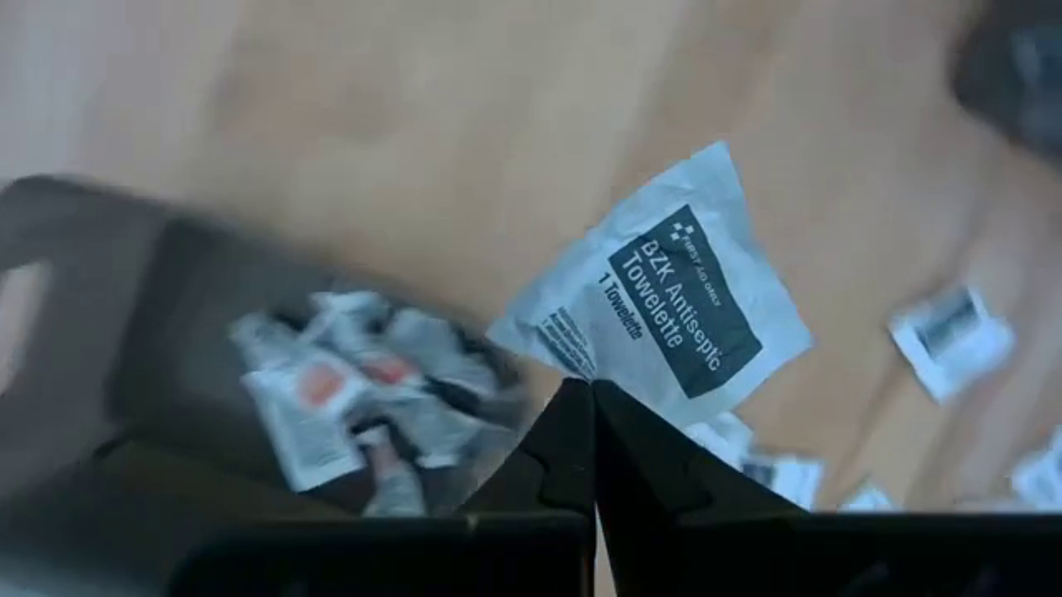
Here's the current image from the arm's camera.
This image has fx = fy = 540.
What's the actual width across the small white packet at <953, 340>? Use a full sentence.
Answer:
The small white packet at <953, 340> is roughly 5.0 cm across.
